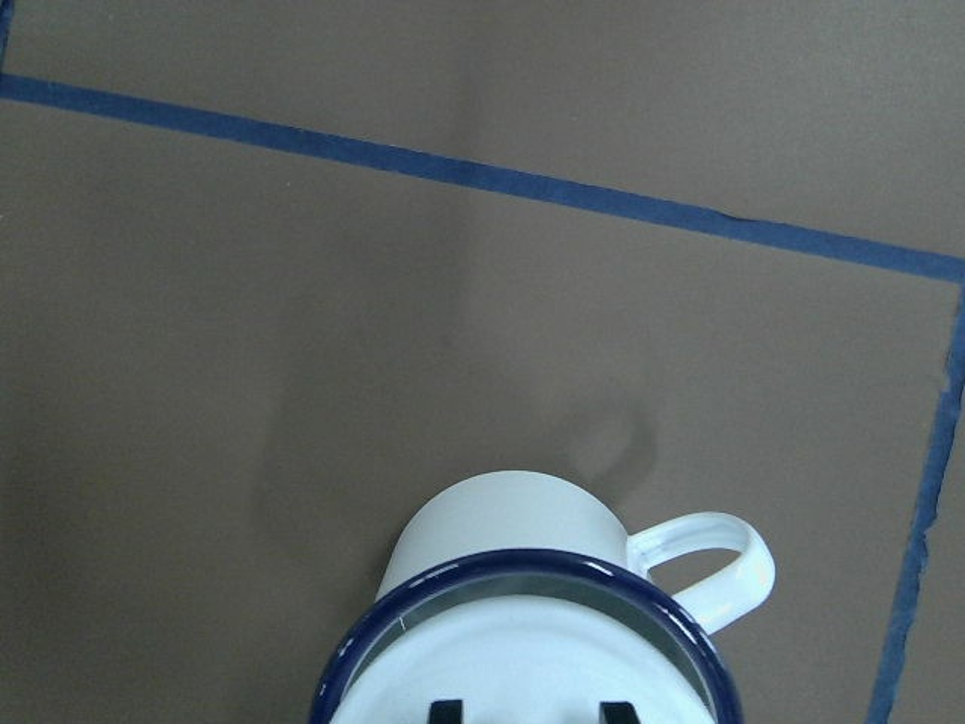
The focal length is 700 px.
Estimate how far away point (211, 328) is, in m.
0.275
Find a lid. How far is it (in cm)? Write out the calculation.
Location: (537, 637)
Endpoints: (346, 636), (706, 636)
Apparent size = 706 - 346 = 360 px
True size ≈ 9.3 cm
Distance = focal length · true size / apparent size = 700 · 9.3 / 360 = 18.1 cm
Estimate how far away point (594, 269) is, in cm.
27.2
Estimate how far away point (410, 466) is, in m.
0.276
